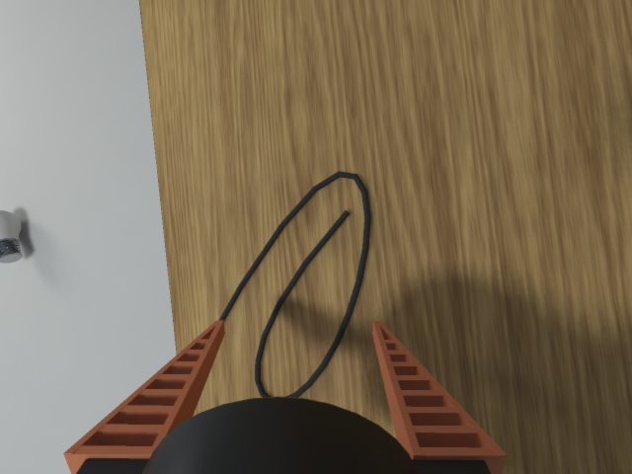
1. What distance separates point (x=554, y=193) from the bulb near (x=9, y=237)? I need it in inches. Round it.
16 in
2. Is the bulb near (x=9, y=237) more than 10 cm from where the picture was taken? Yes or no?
yes
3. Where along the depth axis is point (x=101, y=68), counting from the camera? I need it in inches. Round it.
11 in
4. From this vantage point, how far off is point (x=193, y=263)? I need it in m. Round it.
0.24 m
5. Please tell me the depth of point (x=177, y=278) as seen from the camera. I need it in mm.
244 mm
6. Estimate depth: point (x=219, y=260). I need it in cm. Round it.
23 cm
